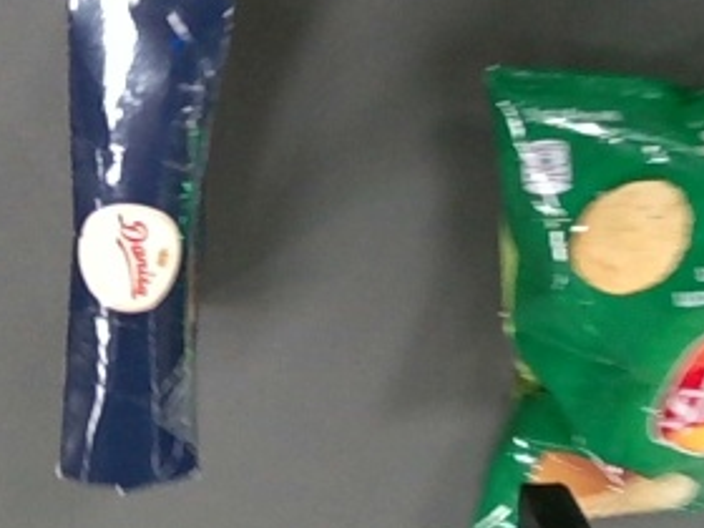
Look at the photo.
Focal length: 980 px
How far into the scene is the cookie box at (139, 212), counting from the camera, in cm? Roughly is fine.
25 cm
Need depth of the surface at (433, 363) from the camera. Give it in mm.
398 mm
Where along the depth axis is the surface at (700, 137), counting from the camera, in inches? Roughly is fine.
12 in
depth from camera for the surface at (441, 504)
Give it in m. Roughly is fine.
0.43 m
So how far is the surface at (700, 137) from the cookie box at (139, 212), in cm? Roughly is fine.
18 cm
